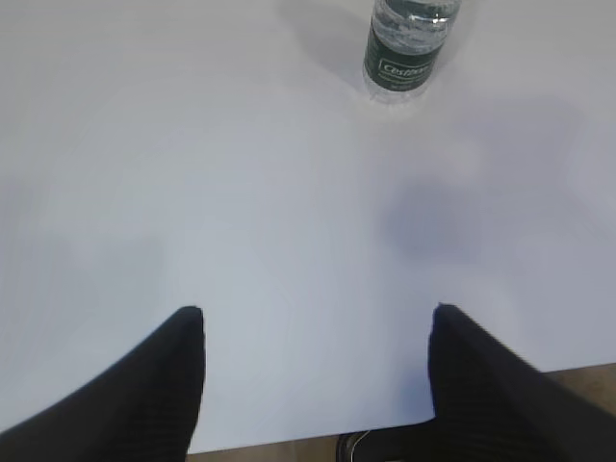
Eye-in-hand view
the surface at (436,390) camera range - 4.4 in
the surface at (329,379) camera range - 14.3 in
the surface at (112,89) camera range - 17.0 in
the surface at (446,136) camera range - 16.2 in
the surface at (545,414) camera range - 2.9 in
